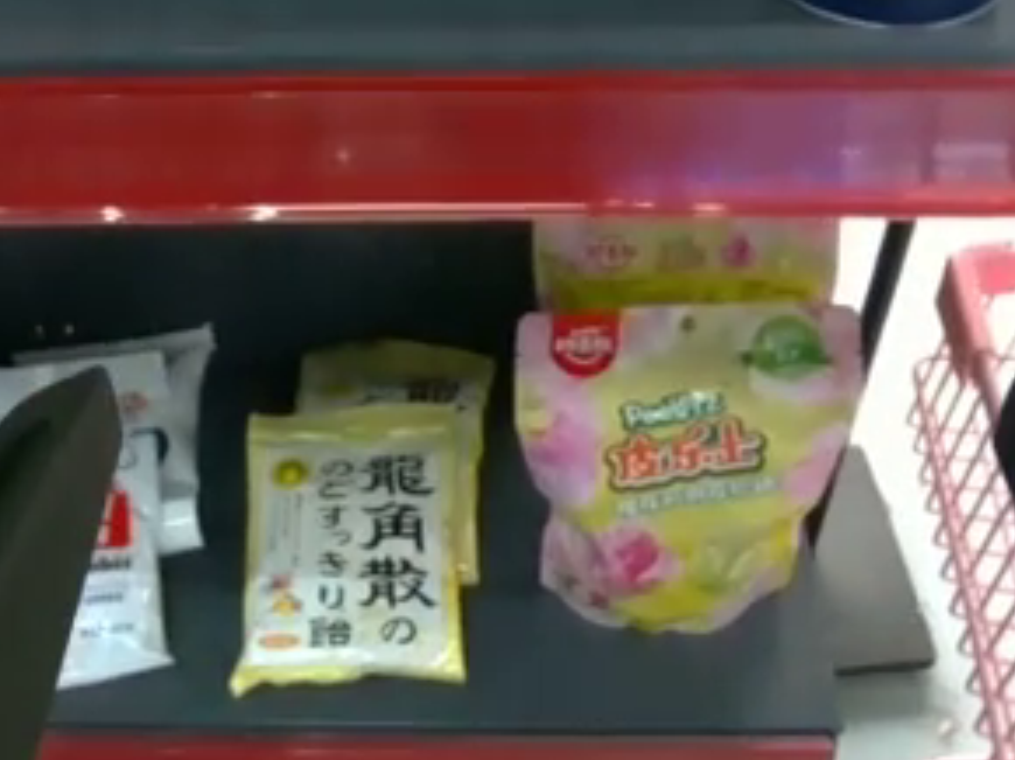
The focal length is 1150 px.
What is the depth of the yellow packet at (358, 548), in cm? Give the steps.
Physical size: about 12.1 cm
Endpoints: (247, 553), (447, 545)
Size in pixels = sqrt((447 - 247)^2 + (553 - 545)^2) = 200 px
Depth = focal length * physical size / size in pixels = 1150 * 12.1 / 200 = 69.6 cm
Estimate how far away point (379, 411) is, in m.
0.743
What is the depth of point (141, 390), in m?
0.735
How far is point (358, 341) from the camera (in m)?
0.809
